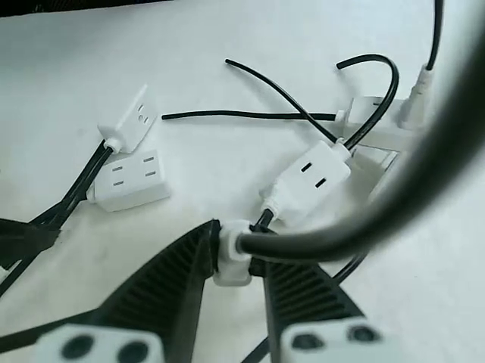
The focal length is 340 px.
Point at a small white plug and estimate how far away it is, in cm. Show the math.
Location: (231, 255)
Edges: (232, 221), (232, 286)
Size in the image = 286 − 221 = 65 px
Real size ≈ 2.4 cm
Depth = focal length × real size ÷ size in the image = 340 × 2.4 ÷ 65 = 12.6 cm
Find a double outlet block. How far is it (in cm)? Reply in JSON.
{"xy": [130, 180], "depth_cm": 22.5}
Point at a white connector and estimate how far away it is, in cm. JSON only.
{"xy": [415, 102], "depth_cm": 19.1}
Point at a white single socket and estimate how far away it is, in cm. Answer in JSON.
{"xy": [311, 178], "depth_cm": 19.2}
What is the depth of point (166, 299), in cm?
9.0
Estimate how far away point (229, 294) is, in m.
0.198
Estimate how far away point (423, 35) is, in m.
0.267
